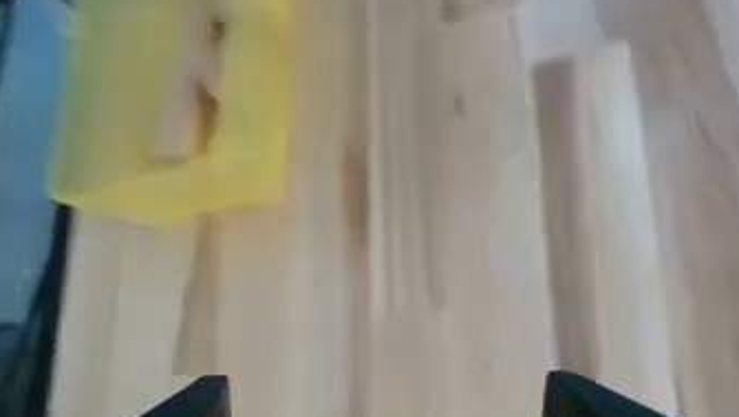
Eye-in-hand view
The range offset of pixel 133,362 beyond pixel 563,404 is 307 mm.
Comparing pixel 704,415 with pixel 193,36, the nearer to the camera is pixel 704,415.
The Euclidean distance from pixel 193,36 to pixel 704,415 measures 350 mm.
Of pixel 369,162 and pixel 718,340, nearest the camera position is pixel 718,340.
